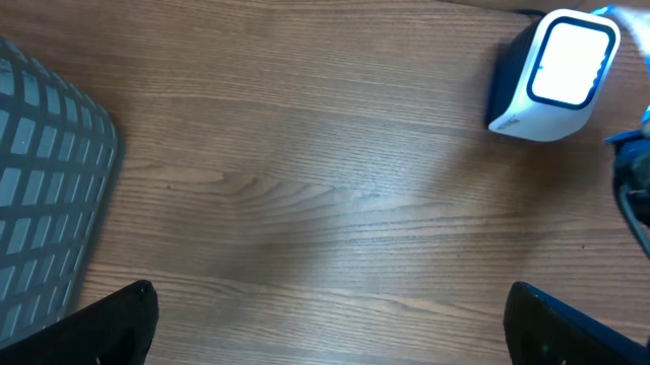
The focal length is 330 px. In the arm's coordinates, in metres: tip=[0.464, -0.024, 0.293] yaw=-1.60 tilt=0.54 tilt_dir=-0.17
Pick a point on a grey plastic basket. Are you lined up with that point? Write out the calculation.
Grey plastic basket: at (62, 155)
Where the gripper would land: (305, 231)
Gap right in the picture ≈ -0.206 m
Gap up in the picture ≈ 0.070 m
Picture right, in the arm's axes = (cos(yaw), sin(yaw)) = (cos(-1.60), sin(-1.60)) = (-0.029, -1.000)
Picture up, in the arm's axes = (-sin(yaw), cos(yaw)) = (1.000, -0.029)
Move = gap right · picture right + gap up · picture up = -0.206 · (-0.029, -1.000) + 0.070 · (1.000, -0.029) = (0.076, 0.204) m
Target = tip + move = (0.464, -0.024) + (0.076, 0.204) = (0.540, 0.180) m
Length of the move = √(0.076² + 0.204²) = 0.218 m
Lined up (within 0.02 m)? 0.218 ≥ 0.02, so no
